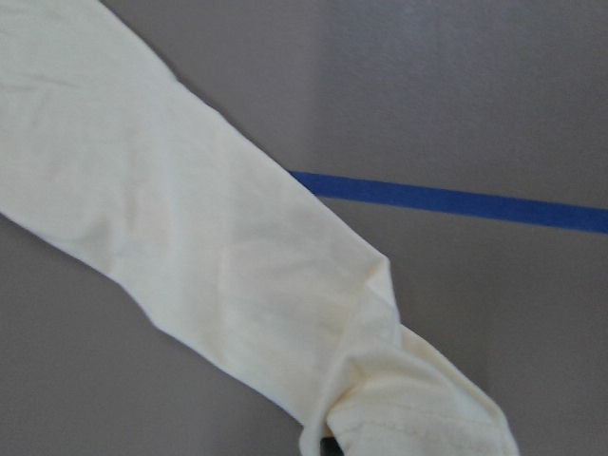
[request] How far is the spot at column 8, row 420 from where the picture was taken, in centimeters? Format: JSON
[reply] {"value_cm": 23.0}
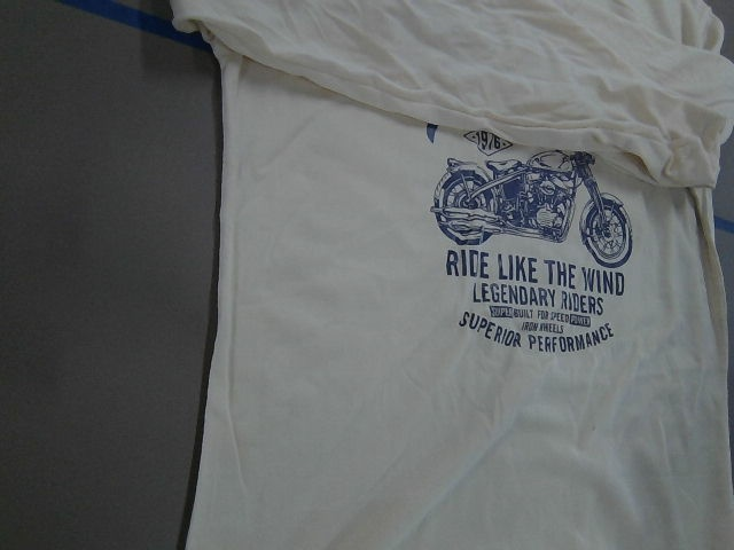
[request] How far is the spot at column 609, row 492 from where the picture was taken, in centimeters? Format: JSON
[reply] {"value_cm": 35.5}
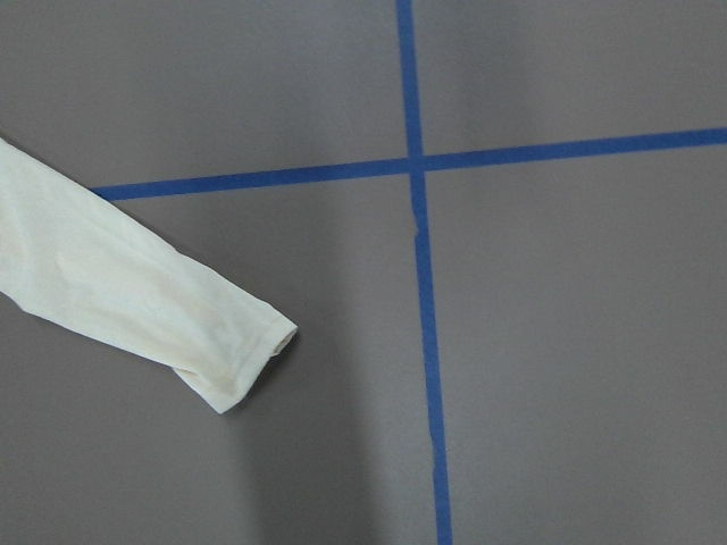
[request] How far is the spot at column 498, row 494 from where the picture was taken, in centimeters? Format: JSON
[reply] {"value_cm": 35.1}
